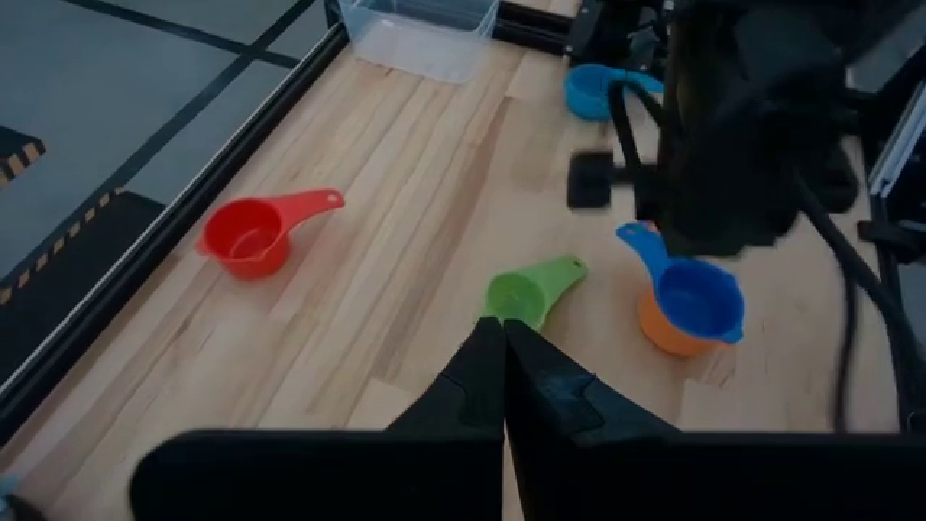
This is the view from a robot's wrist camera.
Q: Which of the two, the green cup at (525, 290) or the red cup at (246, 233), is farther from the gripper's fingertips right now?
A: The red cup
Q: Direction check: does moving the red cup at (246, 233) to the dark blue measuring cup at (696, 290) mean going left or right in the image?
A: Right
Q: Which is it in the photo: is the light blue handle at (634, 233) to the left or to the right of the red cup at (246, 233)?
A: Right
